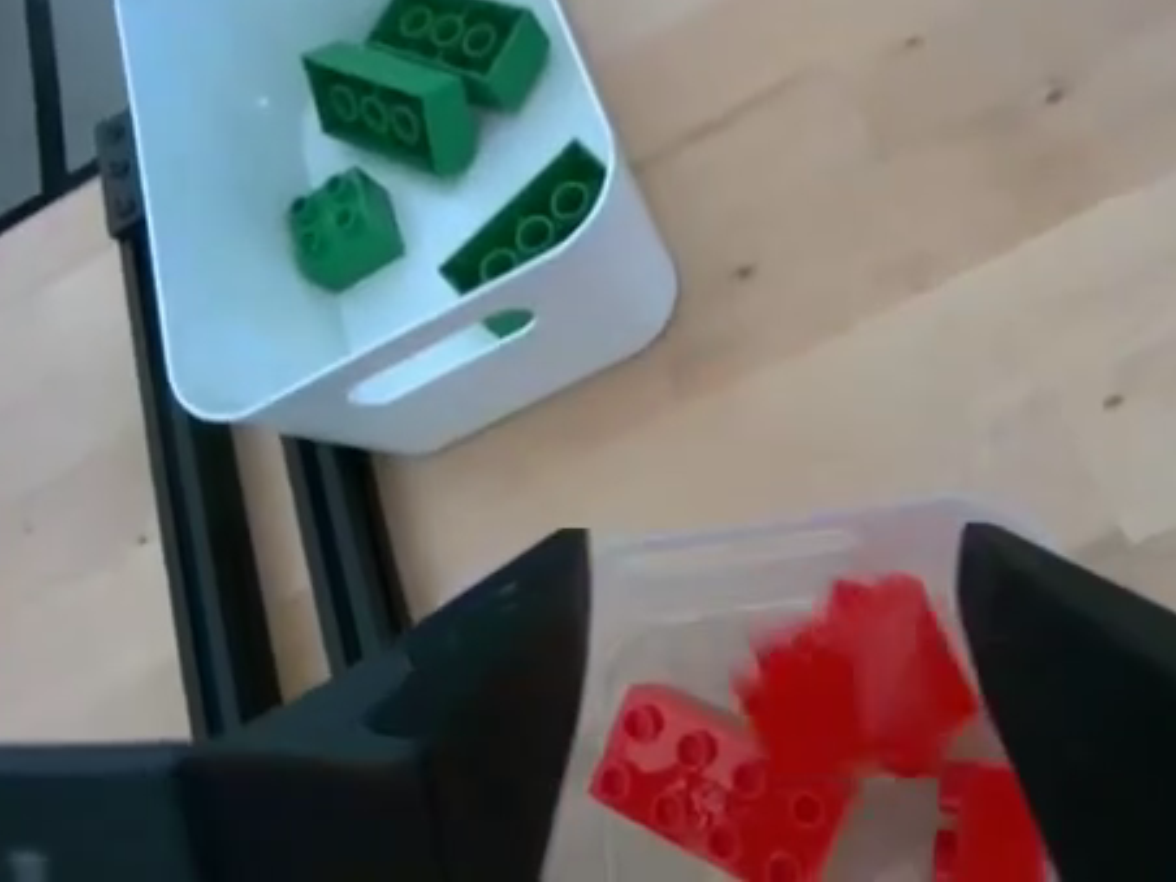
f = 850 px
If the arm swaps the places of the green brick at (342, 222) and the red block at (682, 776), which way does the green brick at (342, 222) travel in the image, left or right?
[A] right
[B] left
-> [A]
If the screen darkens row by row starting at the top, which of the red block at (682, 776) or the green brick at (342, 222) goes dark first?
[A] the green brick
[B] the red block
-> [A]
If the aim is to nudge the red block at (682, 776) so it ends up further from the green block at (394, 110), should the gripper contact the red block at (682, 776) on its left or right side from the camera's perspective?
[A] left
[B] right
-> [A]
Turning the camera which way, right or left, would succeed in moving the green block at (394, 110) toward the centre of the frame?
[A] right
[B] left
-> [B]
